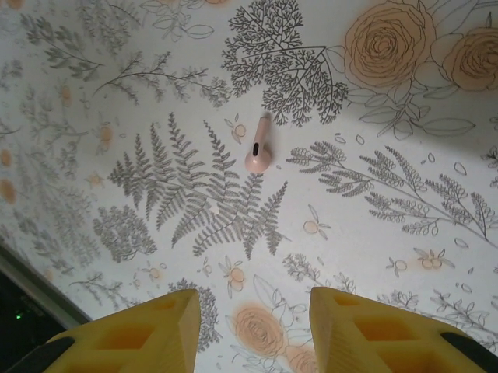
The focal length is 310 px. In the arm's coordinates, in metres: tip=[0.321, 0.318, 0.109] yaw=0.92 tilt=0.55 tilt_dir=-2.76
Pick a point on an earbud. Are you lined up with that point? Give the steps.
Earbud: pixel (258, 159)
Where the gripper would land: (329, 222)
Offset right in the image ≈ -0.040 m
Offset up in the image ≈ 0.036 m
Image right, in the arm's axes = (cos(yaw), sin(yaw)) = (cos(0.92), sin(0.92)) = (0.606, 0.796)
Image up, in the arm's axes = (-sin(yaw), cos(yaw)) = (-0.796, 0.606)
Move = offset right × image right + offset up × image up = -0.040 × (0.606, 0.796) + 0.036 × (-0.796, 0.606) = (-0.053, -0.010) m
New position = tip + move = (0.321, 0.318) + (-0.053, -0.010) = (0.268, 0.308) m
Distance to move = √((-0.053)² + (-0.010)²) = 0.054 m
Lined up (within 0.02 m)? 0.054 ≥ 0.02, so no
